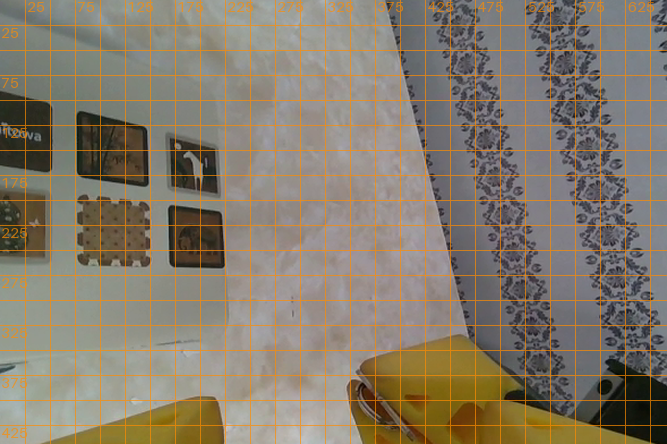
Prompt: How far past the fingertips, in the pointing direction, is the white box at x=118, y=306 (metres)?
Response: approx. 0.140 meters

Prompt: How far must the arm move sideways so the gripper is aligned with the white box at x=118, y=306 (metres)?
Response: 0.130 meters to the left

